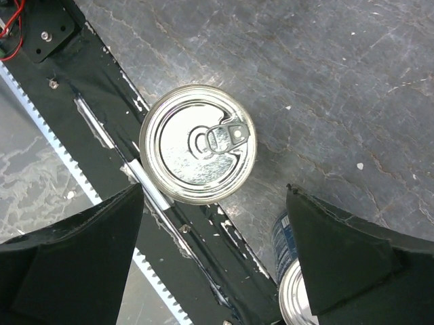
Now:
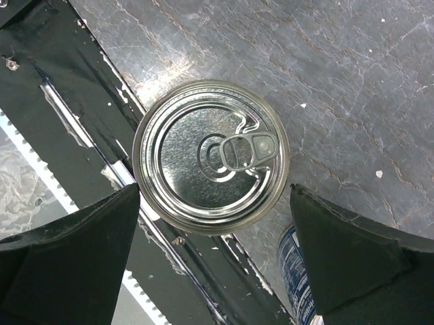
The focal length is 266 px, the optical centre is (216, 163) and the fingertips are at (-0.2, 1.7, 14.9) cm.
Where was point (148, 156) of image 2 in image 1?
[151, 144]
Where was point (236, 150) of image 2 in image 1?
[217, 138]
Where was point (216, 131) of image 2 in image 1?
[201, 124]
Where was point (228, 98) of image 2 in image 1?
[209, 98]
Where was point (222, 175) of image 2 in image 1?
[207, 157]
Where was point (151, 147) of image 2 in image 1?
[153, 137]
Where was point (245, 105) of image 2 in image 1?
[223, 103]
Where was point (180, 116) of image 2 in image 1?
[174, 113]
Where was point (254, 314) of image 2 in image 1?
[253, 296]
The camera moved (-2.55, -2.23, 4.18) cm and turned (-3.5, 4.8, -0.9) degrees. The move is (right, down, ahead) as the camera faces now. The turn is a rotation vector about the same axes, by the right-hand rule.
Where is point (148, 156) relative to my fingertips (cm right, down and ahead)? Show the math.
Match in image 1: (151, 144)
Lens distortion: small
Without the rotation = (151, 144) rotated by (3.5, -4.8, 0.9) degrees = (127, 126)
Parallax in y = 126 - 156 = -30 px
Pixels from centre = 126 - 163 = -37 px
Depth = (focal length × move down - pixels from centre × move ahead) / parallax = (266 × (-2.23) - (-37) × 4.18) / (-30) = (-593.18 - (-154.66)) / (-30) = -438.52 / (-30) = 14.6 cm
Right of the camera = (x - centre x) × depth / focal length = (148 - 216) × 14.6 / 266 = -3.7 cm
Down from the camera = (y - centre y) × depth / focal length = (156 - 163) × 14.6 / 266 = -0.4 cm
Offset = (right, down, depth) - fingertips = (-3.7, -0.4, 14.6) - (-0.2, 1.7, 14.9) = (-3.5, -2.1, -0.3) cm
Between the fingers? maybe
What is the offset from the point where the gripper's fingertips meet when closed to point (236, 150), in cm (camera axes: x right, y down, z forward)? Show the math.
Match in image 1: (217, 138)
Lens distortion: small
Without the rotation = (217, 138) rotated by (3.5, -4.8, 0.9) degrees = (195, 121)
Parallax in x = 195 - 236 = -41 px
Pixels from centre = 195 - 216 = -21 px
Depth = (focal length × move right - pixels from centre × move ahead) / parallax = (266 × (-2.55) - (-21) × 4.18) / (-41) = (-678.3 - (-87.78)) / (-41) = -590.52 / (-41) = 14.4 cm
Right of the camera = (x - centre x) × depth / focal length = (236 - 216) × 14.4 / 266 = 1.1 cm
Down from the camera = (y - centre y) × depth / focal length = (150 - 163) × 14.4 / 266 = -0.7 cm
Offset = (right, down, depth) - fingertips = (1.1, -0.7, 14.4) - (-0.2, 1.7, 14.9) = (1.3, -2.4, -0.5) cm
Between the fingers? no
